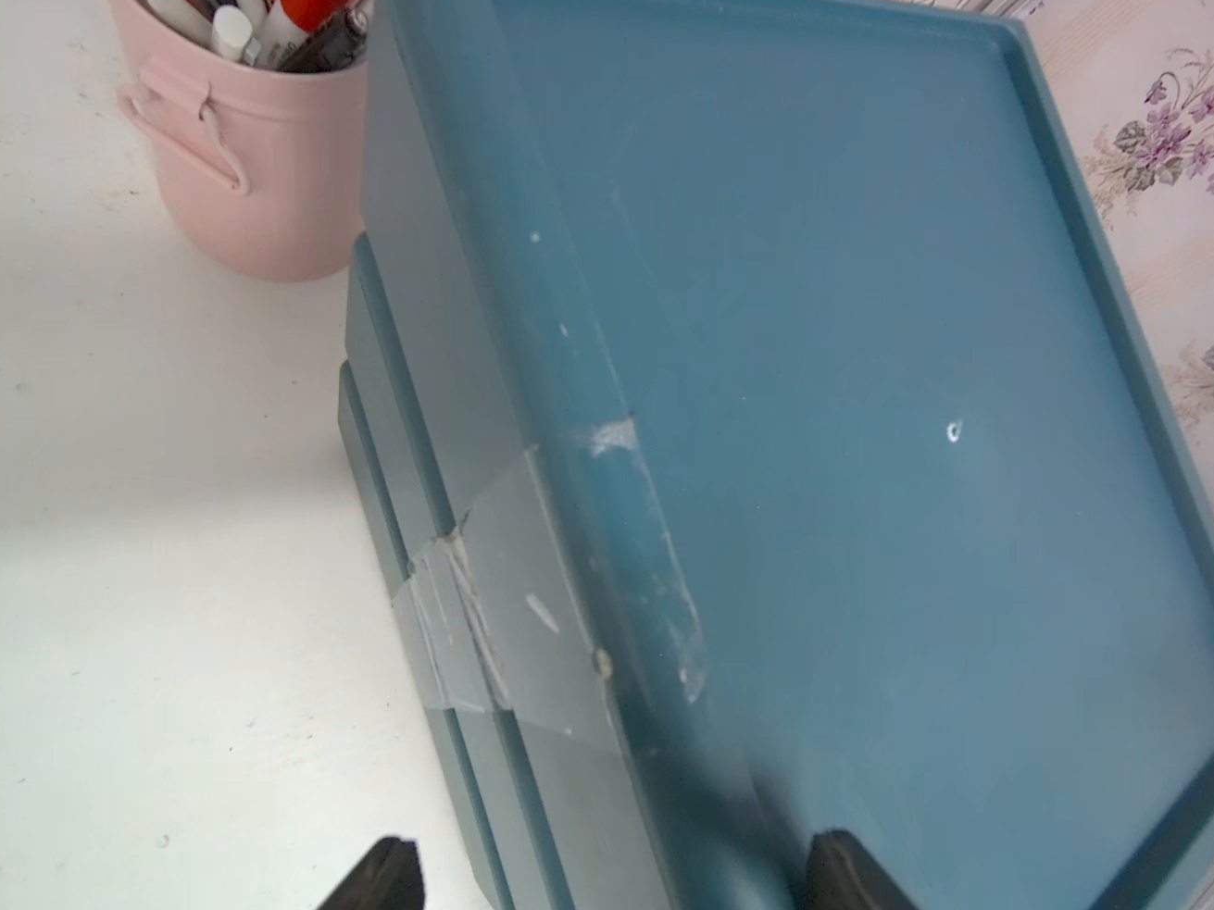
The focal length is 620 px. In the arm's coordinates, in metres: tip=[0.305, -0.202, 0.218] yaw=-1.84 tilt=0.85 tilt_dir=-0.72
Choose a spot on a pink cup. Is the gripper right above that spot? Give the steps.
Pink cup: pixel (254, 134)
Where the gripper would land: (617, 863)
Error right in the picture ≈ -0.083 m
Error up in the picture ≈ 0.200 m
Picture right, in the arm's axes = (cos(yaw), sin(yaw)) = (cos(-1.84), sin(-1.84)) = (-0.266, -0.964)
Picture up, in the arm's axes = (-sin(yaw), cos(yaw)) = (0.964, -0.266)
Move = error right × picture right + error up × picture up = -0.083 × (-0.266, -0.964) + 0.200 × (0.964, -0.266) = (0.215, 0.027) m
New position = tip + move = (0.305, -0.202) + (0.215, 0.027) = (0.520, -0.175) m
Distance to move = √(0.215² + 0.027²) = 0.217 m
Lined up (within 0.02 m)? 0.217 ≥ 0.02, so no
